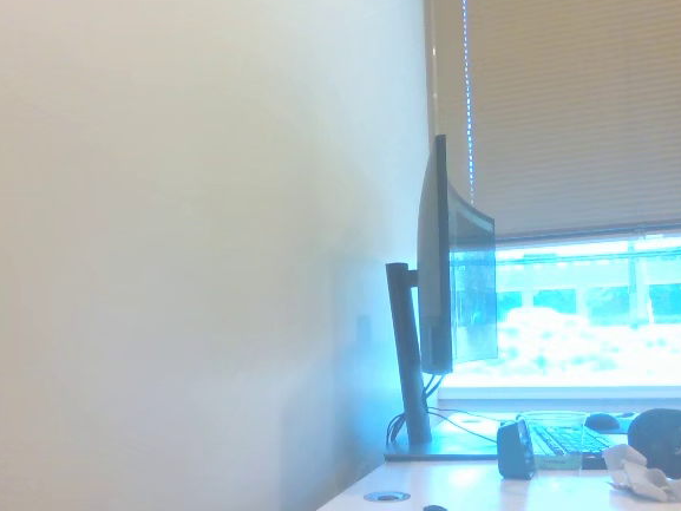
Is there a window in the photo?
Yes, there is a window on the right side.
Find out if the computer monitor at (449, 277) is farther than 30 inches from the camera
Yes.
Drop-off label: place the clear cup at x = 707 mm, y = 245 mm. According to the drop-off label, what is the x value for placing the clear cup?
707 mm
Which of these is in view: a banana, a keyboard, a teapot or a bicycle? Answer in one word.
Keyboard
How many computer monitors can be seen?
Just one
